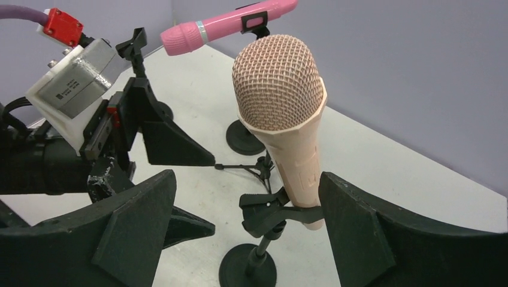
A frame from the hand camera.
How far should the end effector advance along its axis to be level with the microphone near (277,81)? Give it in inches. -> About 0.5 inches.
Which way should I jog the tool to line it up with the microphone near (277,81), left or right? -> Right.
